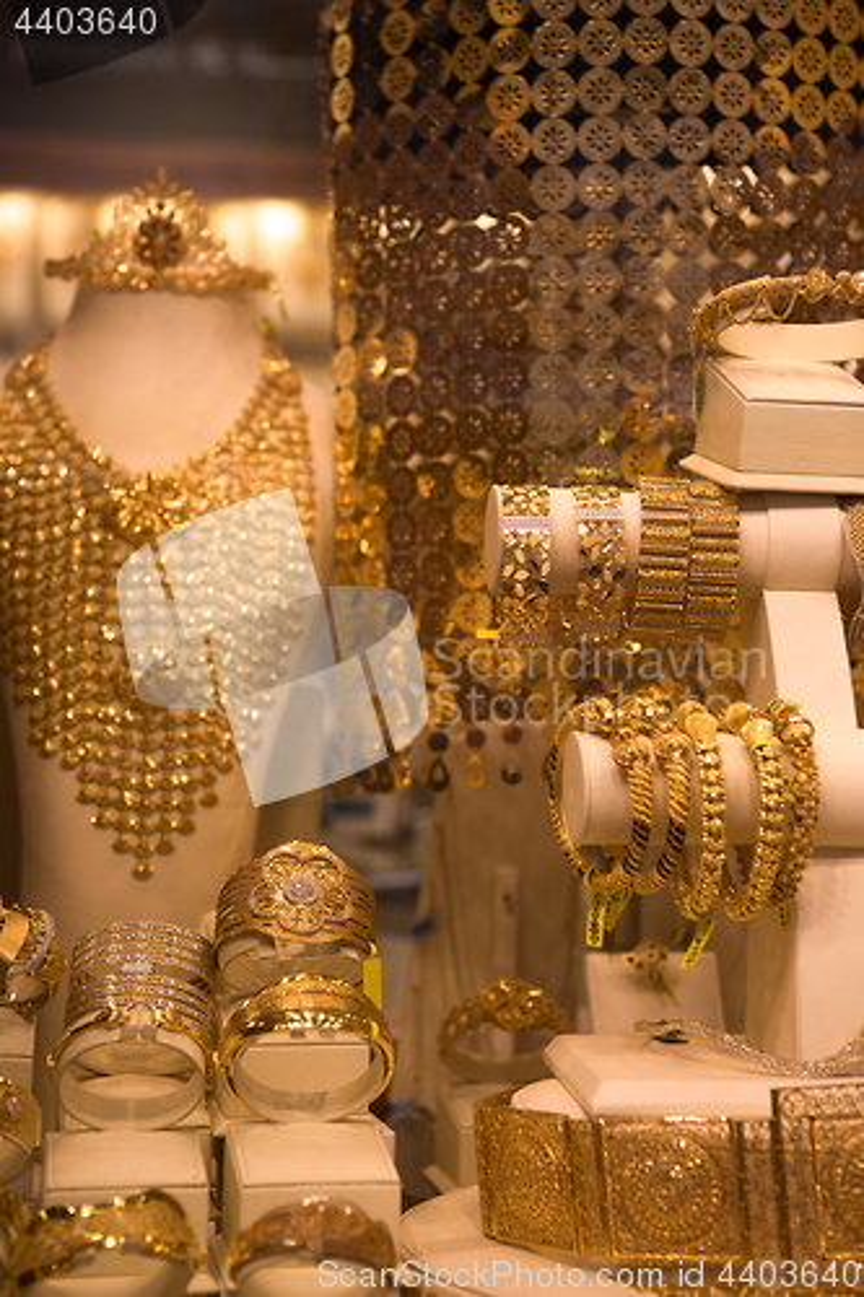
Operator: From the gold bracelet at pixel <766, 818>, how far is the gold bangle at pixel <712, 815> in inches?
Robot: 0.8 inches
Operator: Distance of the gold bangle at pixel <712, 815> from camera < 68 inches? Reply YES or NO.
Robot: YES
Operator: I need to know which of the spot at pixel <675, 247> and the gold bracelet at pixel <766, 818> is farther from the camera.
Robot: The spot at pixel <675, 247>
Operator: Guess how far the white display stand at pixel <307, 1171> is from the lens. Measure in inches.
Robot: 29.4 inches
